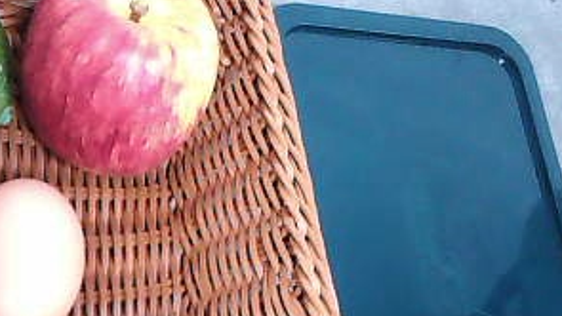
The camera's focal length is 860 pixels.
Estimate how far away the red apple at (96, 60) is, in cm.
30.3
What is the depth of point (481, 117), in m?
0.45
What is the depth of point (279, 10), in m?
0.42
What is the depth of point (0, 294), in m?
0.28
